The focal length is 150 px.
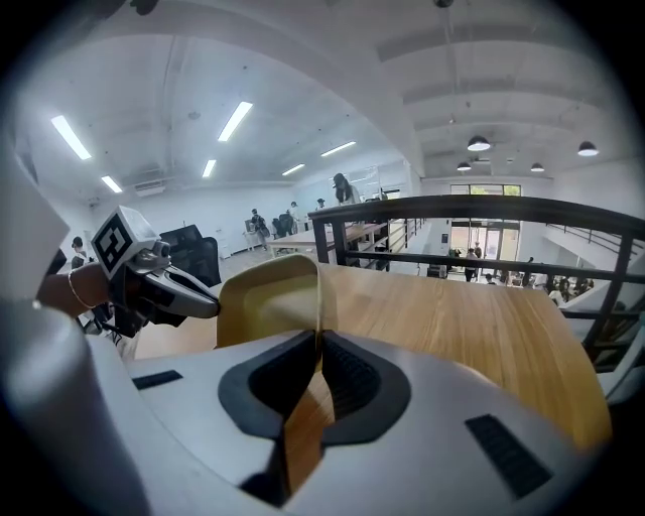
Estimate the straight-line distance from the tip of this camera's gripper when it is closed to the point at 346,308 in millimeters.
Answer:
293

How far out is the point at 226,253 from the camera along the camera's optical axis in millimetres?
4935

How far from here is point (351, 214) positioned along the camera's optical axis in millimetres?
671

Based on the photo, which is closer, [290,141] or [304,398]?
[304,398]

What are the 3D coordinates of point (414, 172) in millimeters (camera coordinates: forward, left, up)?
(3863, -2844, 2581)

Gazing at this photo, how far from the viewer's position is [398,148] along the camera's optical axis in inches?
96.81

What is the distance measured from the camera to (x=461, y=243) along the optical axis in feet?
14.946

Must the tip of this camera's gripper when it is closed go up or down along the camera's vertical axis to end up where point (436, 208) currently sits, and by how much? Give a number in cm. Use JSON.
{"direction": "up", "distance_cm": 21.9}

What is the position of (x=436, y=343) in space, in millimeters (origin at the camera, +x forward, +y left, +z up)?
(219, -213, -158)

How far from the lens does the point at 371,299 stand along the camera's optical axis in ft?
1.303

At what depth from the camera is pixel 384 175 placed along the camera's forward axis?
13.644 feet

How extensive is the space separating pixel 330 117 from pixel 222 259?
17.912 ft

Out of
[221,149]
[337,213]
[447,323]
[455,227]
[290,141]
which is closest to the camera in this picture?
[447,323]

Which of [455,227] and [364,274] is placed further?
[455,227]

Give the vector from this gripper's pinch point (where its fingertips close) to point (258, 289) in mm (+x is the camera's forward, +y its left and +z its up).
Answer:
(77, 73, 12)

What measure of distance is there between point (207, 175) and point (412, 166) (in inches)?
236.92

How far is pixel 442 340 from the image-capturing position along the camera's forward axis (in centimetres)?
21.9

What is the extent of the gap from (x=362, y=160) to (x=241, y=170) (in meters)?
4.174

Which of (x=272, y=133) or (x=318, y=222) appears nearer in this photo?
(x=318, y=222)

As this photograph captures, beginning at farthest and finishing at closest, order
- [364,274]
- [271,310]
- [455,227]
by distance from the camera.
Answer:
1. [455,227]
2. [364,274]
3. [271,310]

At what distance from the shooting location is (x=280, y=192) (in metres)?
5.911

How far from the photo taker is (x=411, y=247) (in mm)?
2868

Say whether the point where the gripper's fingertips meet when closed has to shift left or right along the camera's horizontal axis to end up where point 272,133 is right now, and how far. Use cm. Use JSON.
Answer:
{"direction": "left", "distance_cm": 127.3}

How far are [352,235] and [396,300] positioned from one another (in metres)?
1.016

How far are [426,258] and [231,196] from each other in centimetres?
596.5

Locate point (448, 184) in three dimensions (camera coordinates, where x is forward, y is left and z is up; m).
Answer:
(3.840, -4.180, 2.379)

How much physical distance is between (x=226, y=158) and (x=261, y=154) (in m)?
1.101
